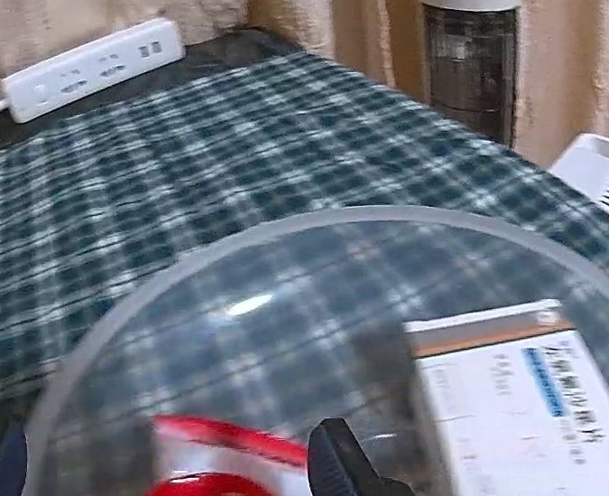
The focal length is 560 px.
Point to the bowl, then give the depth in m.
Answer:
(381,331), 0.225 m

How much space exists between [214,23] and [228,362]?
455 millimetres

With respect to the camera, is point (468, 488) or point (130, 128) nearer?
point (468, 488)

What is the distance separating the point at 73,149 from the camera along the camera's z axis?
403 millimetres

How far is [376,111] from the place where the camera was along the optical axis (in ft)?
1.25

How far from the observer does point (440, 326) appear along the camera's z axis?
189 millimetres

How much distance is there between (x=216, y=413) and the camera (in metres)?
0.20

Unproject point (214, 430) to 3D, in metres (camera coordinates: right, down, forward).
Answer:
(-0.027, 0.057, 0.165)

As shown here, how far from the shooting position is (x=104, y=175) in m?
0.36

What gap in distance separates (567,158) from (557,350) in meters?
0.45

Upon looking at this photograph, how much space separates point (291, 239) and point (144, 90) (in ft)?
1.04

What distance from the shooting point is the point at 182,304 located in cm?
21.6

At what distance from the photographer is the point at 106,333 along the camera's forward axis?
195 mm

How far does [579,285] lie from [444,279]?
0.07 m

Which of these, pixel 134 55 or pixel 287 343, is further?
pixel 134 55

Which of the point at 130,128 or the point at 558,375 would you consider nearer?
the point at 558,375

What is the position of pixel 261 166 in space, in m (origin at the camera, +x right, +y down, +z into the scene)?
(-0.026, -0.049, 0.336)

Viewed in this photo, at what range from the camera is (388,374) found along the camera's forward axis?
0.681ft
